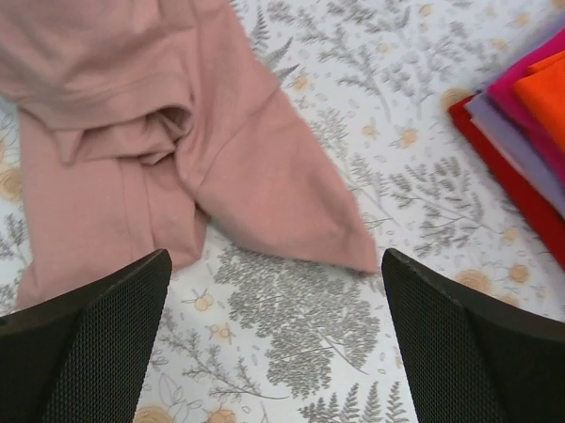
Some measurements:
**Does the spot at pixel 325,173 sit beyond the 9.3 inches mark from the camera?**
Yes.

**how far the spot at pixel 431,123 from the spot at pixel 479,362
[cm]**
32.7 centimeters.

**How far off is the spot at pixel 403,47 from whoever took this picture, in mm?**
370 millimeters.

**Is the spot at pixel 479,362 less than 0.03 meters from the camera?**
No.

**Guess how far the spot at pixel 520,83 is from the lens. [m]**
0.281 meters.

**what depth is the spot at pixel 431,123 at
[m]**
0.363 meters.

